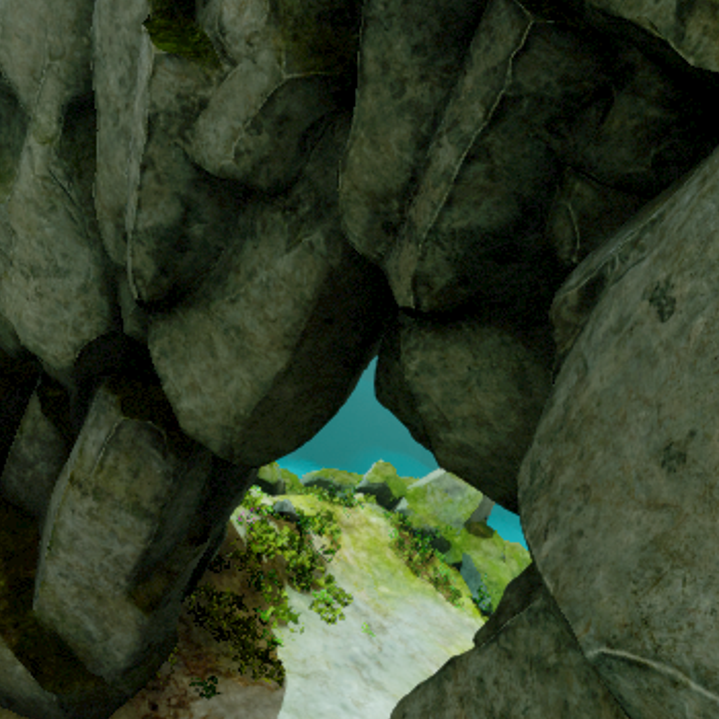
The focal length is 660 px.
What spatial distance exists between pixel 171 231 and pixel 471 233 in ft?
11.7

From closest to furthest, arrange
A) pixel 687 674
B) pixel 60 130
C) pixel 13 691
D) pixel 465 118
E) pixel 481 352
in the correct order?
pixel 687 674
pixel 465 118
pixel 481 352
pixel 60 130
pixel 13 691

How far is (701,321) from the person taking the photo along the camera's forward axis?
10.1 feet

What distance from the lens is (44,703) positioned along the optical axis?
10.7 metres

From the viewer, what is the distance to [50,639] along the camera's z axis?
10.8m

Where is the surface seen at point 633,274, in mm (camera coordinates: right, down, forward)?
(1314, -379, 3690)

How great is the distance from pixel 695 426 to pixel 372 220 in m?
3.43

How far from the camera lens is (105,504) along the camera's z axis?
9976 millimetres

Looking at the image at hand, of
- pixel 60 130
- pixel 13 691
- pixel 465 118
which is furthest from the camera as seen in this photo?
pixel 13 691

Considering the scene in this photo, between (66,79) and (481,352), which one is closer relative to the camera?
(481,352)

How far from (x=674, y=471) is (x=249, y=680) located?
12909mm

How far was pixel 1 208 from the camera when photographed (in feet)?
29.3

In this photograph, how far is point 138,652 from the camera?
36.1 feet

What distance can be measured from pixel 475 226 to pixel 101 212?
201 inches

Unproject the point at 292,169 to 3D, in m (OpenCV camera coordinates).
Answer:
(-0.68, -1.72, 6.49)

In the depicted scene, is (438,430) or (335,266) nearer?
(438,430)

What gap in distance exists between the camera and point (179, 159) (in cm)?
663

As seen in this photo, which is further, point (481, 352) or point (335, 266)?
point (335, 266)

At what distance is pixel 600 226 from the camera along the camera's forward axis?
451 centimetres

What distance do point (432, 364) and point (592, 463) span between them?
250 cm

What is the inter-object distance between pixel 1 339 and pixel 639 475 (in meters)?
11.4

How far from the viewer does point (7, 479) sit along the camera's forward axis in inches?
462

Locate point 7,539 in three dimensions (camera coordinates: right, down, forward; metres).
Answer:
(-6.79, 3.43, 11.37)
